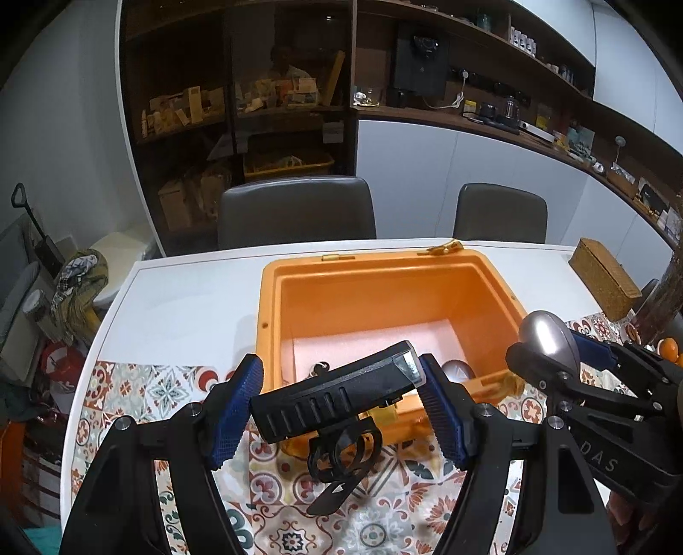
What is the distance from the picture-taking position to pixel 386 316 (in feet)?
1.239

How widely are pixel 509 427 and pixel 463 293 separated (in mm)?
333

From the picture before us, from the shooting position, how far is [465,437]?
0.198 ft

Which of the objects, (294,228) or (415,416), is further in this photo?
(294,228)

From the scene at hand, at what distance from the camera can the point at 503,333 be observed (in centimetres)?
27.2

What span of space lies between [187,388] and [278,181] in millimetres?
479

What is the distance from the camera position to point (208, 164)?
3.245 ft

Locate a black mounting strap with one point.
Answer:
(342, 463)

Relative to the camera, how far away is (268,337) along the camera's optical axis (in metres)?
0.226

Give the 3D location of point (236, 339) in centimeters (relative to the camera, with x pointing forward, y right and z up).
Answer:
(39.4, -16.3, -7.8)

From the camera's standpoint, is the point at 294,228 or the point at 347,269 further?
the point at 294,228

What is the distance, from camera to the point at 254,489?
23.5 cm

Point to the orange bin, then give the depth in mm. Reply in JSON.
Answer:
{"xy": [384, 299], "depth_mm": 350}

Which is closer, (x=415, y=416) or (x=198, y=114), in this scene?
(x=415, y=416)

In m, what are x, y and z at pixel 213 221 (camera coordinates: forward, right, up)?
(1.054, -0.561, 0.307)

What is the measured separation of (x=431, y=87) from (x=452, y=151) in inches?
17.49

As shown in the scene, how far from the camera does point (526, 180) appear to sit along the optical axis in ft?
3.114

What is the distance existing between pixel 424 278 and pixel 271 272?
0.194m

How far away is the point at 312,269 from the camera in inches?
12.04

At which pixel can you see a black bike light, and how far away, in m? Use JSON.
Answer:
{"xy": [337, 395], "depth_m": 0.090}

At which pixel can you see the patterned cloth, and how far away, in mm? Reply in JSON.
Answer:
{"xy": [278, 504], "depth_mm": 224}
